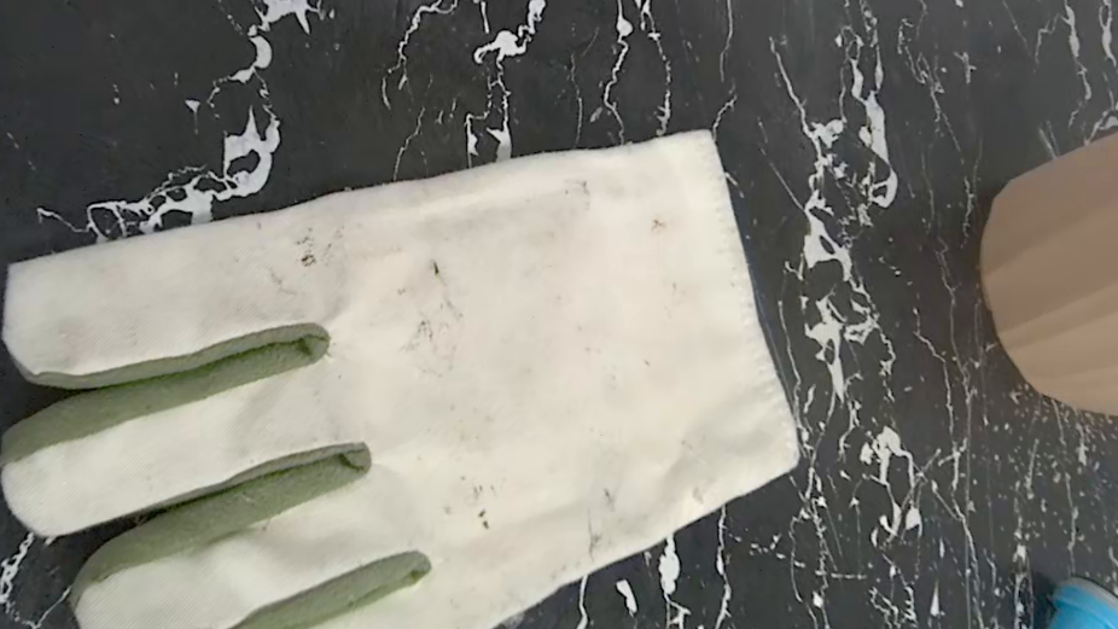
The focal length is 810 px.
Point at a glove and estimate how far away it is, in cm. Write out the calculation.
Position in the image: (424, 395)
Edges: (43, 533), (760, 330)
Size in pixels = sqrt((760 - 43)^2 + (533 - 330)^2) = 745 px
Physical size ≈ 25.0 cm
Distance = focal length * physical size / size in pixels = 810 * 25.0 / 745 = 27.2 cm
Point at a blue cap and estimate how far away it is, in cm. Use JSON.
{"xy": [1092, 616], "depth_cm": 34.3}
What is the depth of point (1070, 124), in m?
0.44
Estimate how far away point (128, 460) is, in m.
0.21
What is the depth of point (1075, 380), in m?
0.35
